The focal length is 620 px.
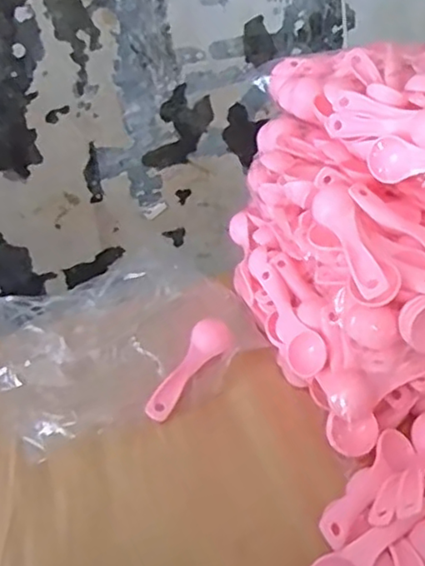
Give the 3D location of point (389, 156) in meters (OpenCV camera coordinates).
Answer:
(0.138, -0.099, 0.468)

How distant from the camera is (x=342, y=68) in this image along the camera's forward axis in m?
0.554

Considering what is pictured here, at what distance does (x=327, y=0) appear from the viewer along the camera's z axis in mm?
1039

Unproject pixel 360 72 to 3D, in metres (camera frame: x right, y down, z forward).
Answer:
(0.137, -0.195, 0.548)

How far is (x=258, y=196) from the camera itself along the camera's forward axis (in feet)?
1.894

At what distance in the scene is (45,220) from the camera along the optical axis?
115.7 cm

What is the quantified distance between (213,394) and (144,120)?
66.4 cm

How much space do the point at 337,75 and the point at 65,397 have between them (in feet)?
1.218

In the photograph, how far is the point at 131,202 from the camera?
118.1 centimetres

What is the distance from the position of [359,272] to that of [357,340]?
4.8 cm

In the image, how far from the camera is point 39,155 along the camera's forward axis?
42.81 inches

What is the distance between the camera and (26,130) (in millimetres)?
1057

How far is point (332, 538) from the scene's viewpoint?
16.92 inches

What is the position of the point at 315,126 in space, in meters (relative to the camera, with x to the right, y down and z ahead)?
(0.098, -0.149, 0.572)

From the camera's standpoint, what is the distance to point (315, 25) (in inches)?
41.97

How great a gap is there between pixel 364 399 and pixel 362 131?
209mm

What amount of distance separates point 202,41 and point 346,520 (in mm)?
827
